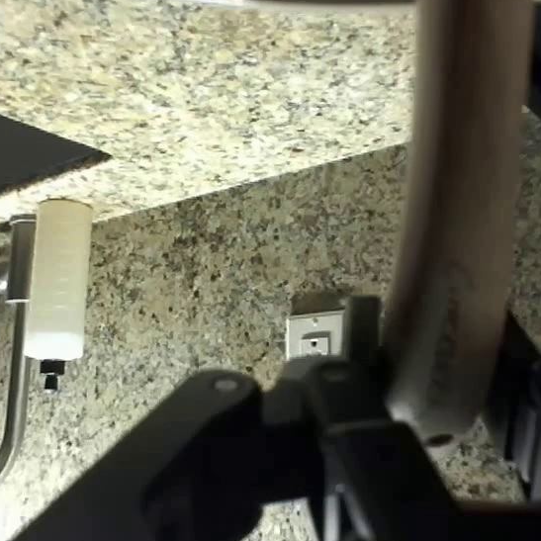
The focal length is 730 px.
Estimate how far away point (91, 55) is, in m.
0.508
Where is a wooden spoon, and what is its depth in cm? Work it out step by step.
Pixel: (473, 142)
Edge pixels: (409, 173), (517, 181)
Span in pixels = sqrt((517 - 409)^2 + (181 - 173)^2) = 108 px
True span ≈ 2.0 cm
Depth = focal length * true span / span in pixels = 730 * 2.0 / 108 = 13.5 cm
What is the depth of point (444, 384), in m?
0.141
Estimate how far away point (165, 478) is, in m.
0.098
